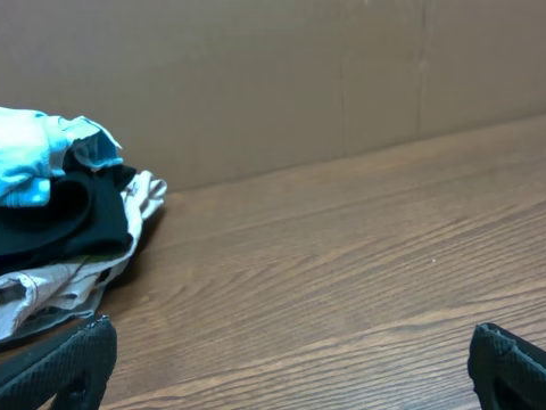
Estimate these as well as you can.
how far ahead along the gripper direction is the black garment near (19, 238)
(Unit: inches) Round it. 7 inches.
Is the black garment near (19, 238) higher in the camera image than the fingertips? Yes.
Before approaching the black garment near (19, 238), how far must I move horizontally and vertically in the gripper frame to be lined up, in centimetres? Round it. 22 centimetres to the left, then 8 centimetres down.
